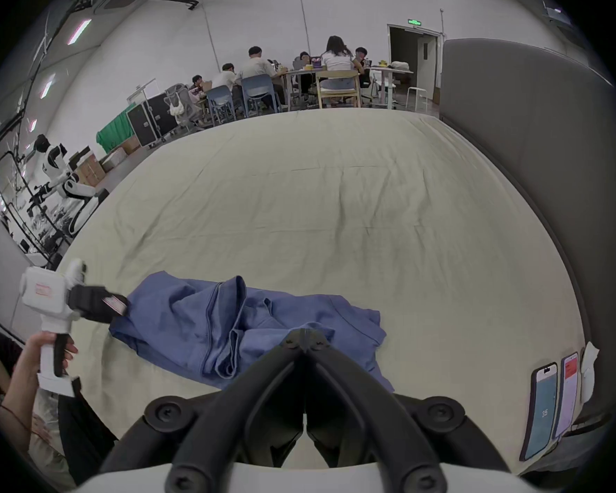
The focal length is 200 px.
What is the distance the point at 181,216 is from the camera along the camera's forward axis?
43.8 cm

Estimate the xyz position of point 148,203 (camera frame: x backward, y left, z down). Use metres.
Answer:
(-0.529, 0.549, -0.150)

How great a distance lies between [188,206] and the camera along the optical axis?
0.460m

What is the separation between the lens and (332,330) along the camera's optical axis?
0.604 feet

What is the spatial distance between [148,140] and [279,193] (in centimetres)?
561.3

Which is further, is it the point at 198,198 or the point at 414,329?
the point at 198,198

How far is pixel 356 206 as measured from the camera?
1.235 ft

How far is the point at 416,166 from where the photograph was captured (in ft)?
1.505

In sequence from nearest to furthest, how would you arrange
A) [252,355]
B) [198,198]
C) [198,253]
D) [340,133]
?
[252,355] < [198,253] < [198,198] < [340,133]

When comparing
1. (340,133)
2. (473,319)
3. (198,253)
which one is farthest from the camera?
(340,133)

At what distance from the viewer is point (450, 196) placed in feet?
1.219

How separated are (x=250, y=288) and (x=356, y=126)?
74.9 centimetres

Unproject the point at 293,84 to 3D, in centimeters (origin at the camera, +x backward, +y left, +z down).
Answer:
(-296.4, 25.3, -308.5)

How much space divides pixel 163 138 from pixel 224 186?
5642 millimetres

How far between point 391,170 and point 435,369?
1.456 ft

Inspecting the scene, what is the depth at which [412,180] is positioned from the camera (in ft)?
1.379

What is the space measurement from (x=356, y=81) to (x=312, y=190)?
2.594 m

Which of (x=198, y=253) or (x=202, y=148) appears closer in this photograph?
(x=198, y=253)

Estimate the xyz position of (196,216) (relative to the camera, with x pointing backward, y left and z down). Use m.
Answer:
(-0.427, 0.269, -0.075)

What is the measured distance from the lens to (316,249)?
0.320 metres

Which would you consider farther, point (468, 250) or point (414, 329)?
point (468, 250)

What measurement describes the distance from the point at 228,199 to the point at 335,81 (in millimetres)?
2545

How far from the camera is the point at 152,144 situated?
373.9 cm
